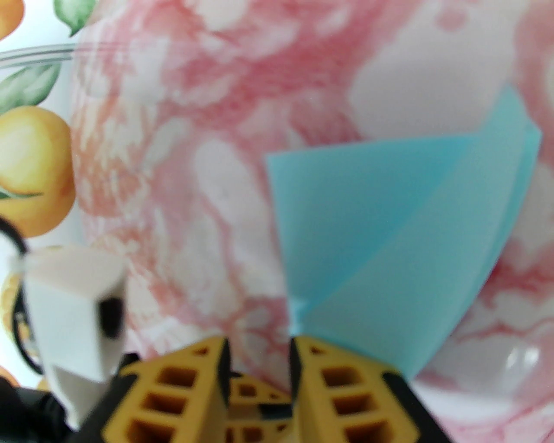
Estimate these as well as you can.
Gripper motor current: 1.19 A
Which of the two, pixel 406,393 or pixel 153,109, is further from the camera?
Pixel 153,109 is further away.
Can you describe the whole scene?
A folded light-blue sheet rests on a glossy surface with a pink and white marbled pattern. The yellow and black fingers of a gripper come in from the bottom, with a blurry white and black part to their left. Along the left edge is a white background printed with yellow-orange fruit and green leaves.
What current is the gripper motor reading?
The gripper motor current is 1.19 A.
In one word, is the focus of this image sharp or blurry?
Blurry
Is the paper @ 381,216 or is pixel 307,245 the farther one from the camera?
Looks like pixel 307,245.
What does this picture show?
A yellow and black gripper is reaching toward a folded light-blue sheet on a pink and white marbled surface.
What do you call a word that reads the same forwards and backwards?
A palindrome
